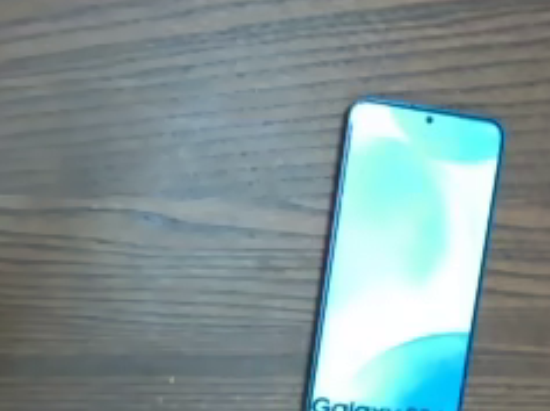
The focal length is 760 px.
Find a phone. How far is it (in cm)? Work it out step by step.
Position in the image: (423, 154)
Endpoints: (328, 263), (479, 285)
Size in pixels = √((479 - 328)² + (285 - 263)²) = 153 px
Physical size ≈ 7.4 cm
Distance = focal length × physical size / size in pixels = 760 × 7.4 / 153 = 36.8 cm
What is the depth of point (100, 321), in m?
0.352
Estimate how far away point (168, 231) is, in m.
0.351
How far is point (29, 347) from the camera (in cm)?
35.0
